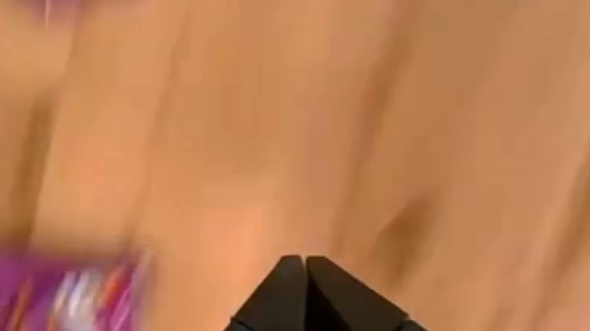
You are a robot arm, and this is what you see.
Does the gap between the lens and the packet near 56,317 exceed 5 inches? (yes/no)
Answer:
Yes.
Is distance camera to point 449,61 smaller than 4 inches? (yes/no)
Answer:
No.
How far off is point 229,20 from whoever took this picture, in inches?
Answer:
Close to 8 inches.
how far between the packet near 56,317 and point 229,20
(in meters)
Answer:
Best guess: 0.15 meters.
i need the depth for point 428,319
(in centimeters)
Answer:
It's about 23 centimeters away.
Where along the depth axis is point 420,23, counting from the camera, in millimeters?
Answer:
Close to 210 millimeters.
